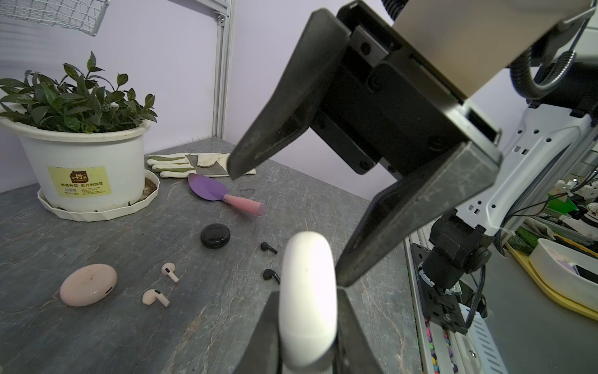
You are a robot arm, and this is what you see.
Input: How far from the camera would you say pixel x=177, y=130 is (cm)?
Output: Around 67.3 centimeters.
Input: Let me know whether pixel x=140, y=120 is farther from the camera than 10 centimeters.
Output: Yes.
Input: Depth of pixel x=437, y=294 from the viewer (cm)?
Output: Around 39.8 centimeters.
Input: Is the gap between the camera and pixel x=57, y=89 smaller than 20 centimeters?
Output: No.
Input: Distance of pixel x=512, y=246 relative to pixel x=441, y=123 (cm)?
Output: Around 80.8 centimeters.
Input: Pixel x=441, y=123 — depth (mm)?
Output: Around 95 millimeters.
